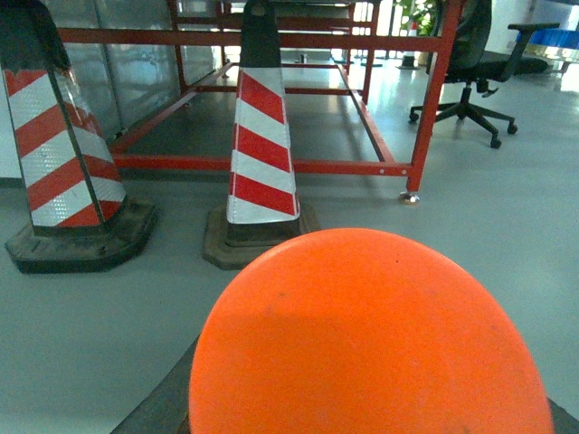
Depth to point 42,81, please. (Unit: cm)

86

Depth to point 415,230, please. (Unit: cm)

124

Depth to point 177,81, please. (Unit: cm)

251

